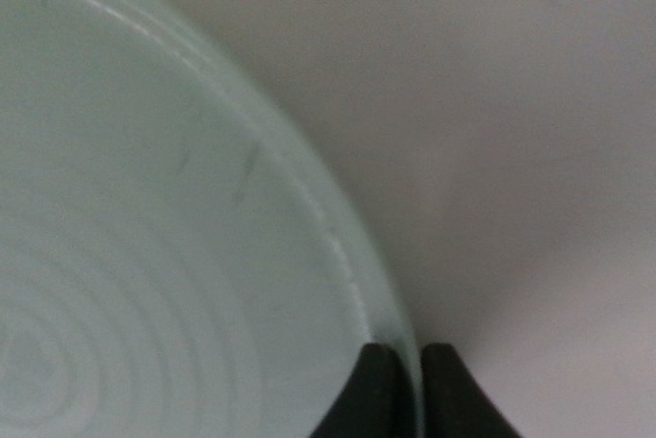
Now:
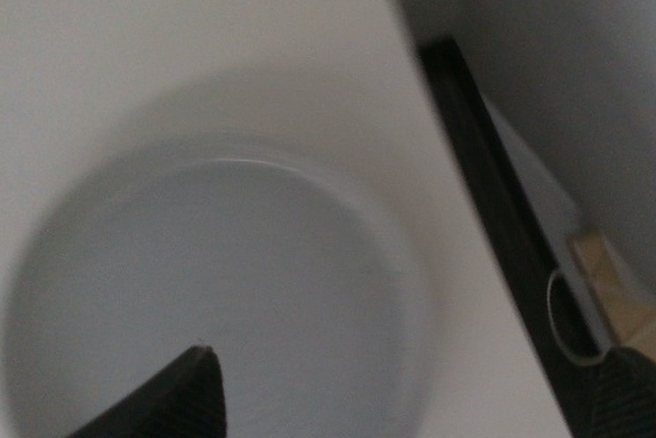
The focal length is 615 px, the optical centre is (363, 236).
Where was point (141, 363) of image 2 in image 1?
out of view
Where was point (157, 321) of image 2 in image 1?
out of view
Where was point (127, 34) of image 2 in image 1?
out of view
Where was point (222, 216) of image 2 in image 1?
out of view
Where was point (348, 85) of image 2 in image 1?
out of view
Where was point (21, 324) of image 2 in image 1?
out of view
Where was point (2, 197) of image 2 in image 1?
out of view
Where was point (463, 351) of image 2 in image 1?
out of view
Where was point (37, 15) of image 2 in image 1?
out of view
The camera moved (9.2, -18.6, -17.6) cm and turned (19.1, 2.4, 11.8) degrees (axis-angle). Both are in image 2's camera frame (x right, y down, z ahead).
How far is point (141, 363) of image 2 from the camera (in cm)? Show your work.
Match in image 1: out of view, so can't triangulate
Estimated depth: about 28.5 cm
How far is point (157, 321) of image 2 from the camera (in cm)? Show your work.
Match in image 1: out of view, so can't triangulate
Estimated depth: about 28.4 cm
